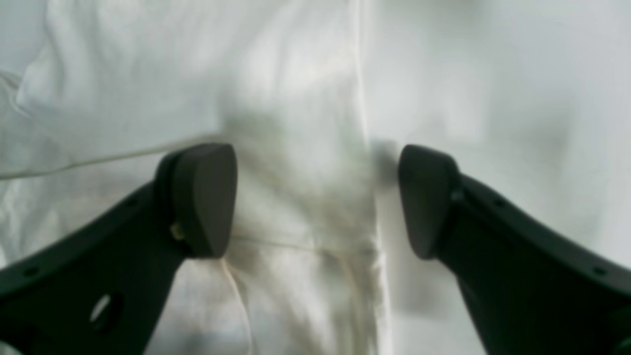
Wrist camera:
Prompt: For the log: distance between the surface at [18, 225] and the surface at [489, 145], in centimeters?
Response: 26.4 centimeters.

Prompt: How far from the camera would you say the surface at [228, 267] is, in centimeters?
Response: 13.8 centimeters.

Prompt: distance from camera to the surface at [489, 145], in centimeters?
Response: 12.8 centimeters.

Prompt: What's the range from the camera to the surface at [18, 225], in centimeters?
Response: 15.7 centimeters.

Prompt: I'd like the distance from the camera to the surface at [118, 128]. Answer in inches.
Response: 5.8 inches.

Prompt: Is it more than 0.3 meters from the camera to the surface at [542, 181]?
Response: No.

